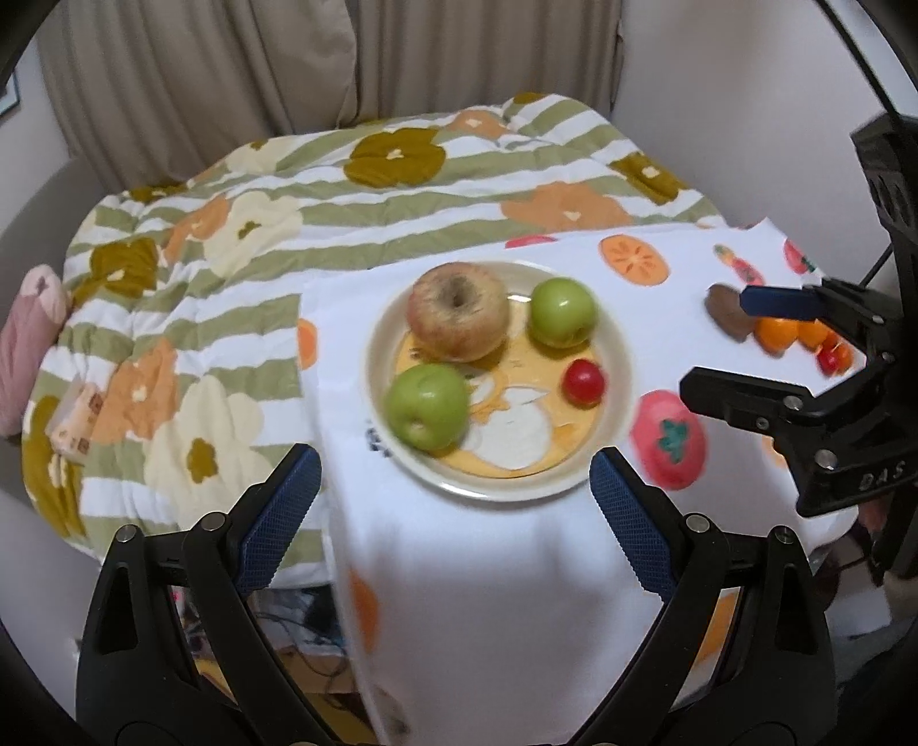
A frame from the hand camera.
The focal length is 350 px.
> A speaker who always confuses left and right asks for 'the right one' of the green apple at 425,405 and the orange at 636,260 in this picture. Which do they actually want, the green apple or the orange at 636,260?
The green apple.
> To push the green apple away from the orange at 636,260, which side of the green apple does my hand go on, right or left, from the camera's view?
Right.
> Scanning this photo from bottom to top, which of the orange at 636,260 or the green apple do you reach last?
The orange.
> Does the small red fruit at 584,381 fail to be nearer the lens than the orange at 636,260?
No.
